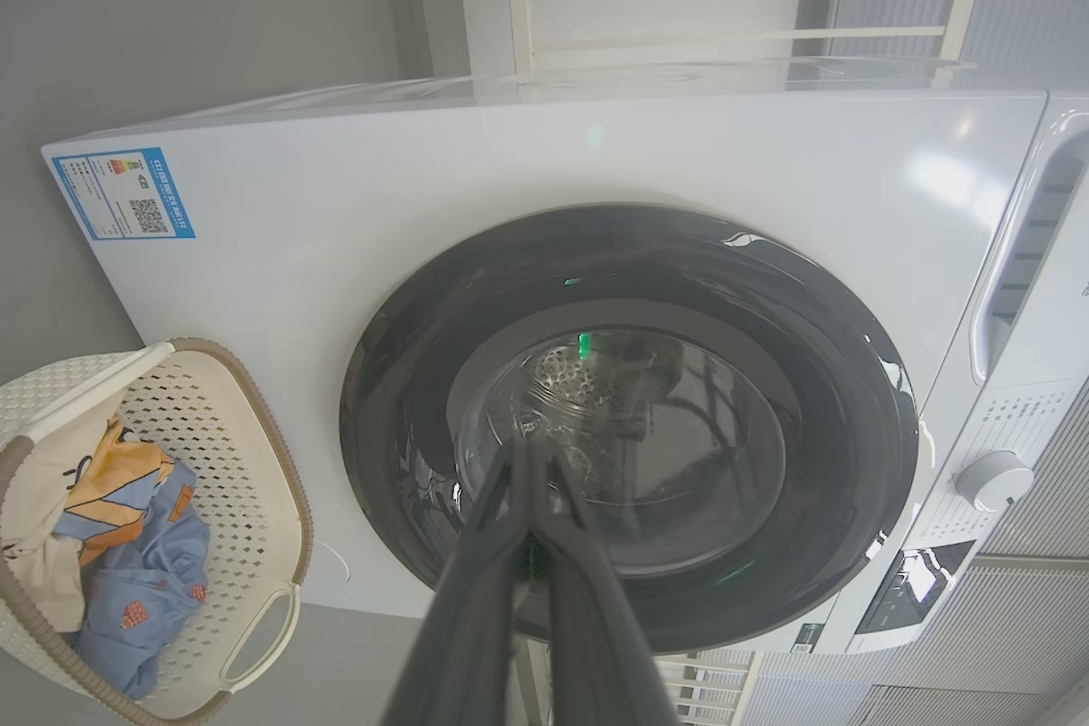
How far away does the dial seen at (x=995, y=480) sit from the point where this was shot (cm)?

38.4 centimetres.

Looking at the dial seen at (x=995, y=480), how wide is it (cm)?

5.1 centimetres.

